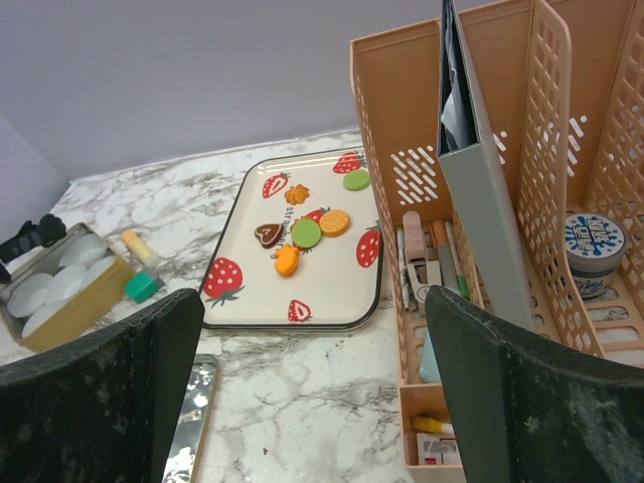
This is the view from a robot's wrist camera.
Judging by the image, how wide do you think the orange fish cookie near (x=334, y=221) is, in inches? About 1.8 in across.
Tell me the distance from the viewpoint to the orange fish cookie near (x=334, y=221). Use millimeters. Depth: 593 mm.
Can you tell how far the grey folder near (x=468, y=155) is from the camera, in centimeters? It's 17.6 cm away.
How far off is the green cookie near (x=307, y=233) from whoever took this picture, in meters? Maybe 0.592 m.
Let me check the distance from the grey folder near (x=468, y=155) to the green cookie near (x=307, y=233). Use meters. About 0.426 m, straight-line.
